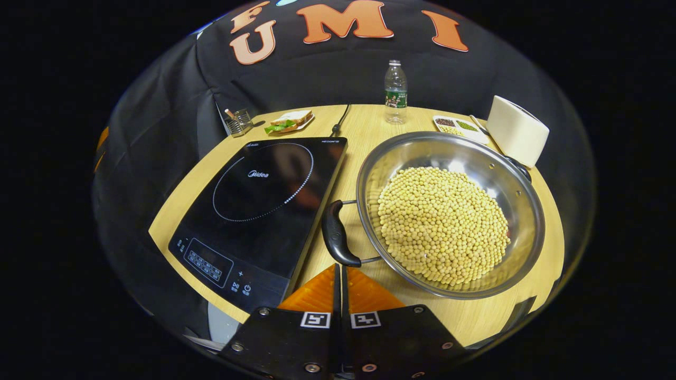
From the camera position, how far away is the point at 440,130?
1.186 ft

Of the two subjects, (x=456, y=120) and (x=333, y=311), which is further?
(x=456, y=120)

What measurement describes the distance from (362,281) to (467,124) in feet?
1.916

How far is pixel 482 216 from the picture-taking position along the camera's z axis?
196mm

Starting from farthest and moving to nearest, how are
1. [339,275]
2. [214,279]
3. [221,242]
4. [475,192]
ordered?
[475,192] > [221,242] > [214,279] > [339,275]

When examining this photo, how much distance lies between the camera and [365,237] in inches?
8.97

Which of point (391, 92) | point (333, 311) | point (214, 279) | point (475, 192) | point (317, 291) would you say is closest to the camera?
point (333, 311)

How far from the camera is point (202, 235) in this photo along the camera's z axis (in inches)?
7.50

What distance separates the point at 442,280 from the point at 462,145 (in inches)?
10.36

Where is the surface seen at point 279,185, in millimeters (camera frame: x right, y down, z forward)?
(-90, -15, 241)

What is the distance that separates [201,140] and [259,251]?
103.4cm

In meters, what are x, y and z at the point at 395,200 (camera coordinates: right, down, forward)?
(0.083, 0.011, 0.241)

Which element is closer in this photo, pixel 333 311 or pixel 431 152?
pixel 333 311

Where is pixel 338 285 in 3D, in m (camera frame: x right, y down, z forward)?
(-0.001, 0.074, 0.105)

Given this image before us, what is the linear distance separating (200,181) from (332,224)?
0.444 metres

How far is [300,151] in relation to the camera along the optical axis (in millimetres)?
290

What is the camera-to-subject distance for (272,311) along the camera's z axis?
62 millimetres

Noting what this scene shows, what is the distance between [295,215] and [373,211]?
0.338 ft

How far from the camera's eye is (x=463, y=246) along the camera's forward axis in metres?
0.175

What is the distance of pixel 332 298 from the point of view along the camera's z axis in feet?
0.285

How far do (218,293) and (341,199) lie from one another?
24.9 cm

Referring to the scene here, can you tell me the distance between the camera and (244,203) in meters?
0.225

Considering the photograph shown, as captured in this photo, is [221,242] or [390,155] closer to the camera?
[221,242]
